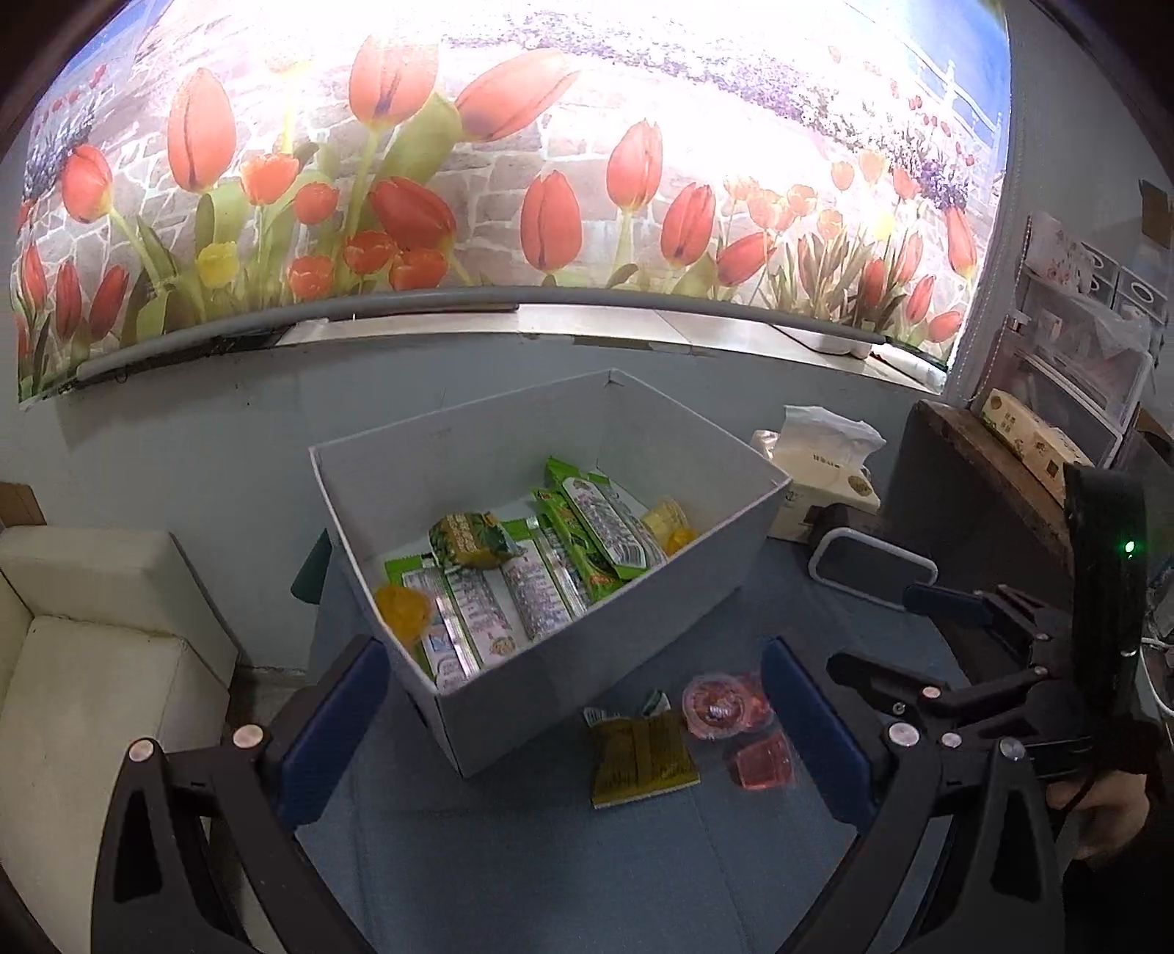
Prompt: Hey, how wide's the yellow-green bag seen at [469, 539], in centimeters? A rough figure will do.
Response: 6 centimeters

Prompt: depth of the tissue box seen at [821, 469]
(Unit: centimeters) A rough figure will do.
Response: 41 centimeters

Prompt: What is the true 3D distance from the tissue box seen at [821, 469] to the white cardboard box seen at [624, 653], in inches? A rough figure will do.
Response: 11 inches

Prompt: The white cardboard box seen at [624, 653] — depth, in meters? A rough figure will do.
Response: 0.27 meters

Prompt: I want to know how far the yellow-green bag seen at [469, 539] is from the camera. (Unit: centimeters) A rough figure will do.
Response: 34 centimeters

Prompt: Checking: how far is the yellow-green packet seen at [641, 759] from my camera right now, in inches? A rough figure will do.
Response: 9 inches

